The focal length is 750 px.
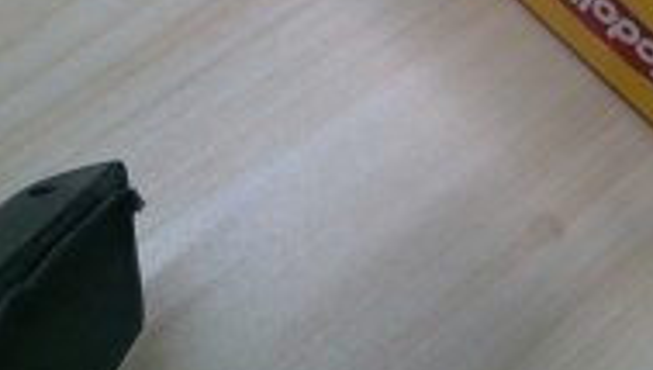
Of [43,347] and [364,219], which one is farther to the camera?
[364,219]

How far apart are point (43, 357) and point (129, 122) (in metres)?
0.060

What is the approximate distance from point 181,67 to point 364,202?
0.039m

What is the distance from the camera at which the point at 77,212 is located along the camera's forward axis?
0.267 feet

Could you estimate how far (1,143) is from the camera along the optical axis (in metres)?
0.124

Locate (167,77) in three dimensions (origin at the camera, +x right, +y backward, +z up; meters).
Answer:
(-0.027, -0.130, 0.018)

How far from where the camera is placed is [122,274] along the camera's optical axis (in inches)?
3.51

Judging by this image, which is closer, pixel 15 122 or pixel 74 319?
pixel 74 319

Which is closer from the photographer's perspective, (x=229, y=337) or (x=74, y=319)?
(x=74, y=319)

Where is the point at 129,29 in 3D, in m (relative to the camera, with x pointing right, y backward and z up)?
(-0.034, -0.133, 0.027)

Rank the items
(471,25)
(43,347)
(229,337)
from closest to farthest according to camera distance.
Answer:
(43,347)
(229,337)
(471,25)

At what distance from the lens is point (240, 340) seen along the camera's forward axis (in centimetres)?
11.7

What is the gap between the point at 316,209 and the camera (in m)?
0.125

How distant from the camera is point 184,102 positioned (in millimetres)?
129

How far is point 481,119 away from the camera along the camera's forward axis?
0.133m

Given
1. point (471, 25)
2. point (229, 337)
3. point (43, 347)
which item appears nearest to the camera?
point (43, 347)

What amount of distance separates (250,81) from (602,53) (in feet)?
0.211

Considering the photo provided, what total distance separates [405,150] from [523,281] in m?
0.030

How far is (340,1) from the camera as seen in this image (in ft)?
0.456

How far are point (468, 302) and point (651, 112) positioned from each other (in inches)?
1.98

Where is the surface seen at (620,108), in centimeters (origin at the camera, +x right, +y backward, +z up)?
(5.5, -13.6, 1.4)

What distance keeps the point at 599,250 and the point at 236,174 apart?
63mm

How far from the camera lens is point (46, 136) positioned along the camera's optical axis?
0.125 metres
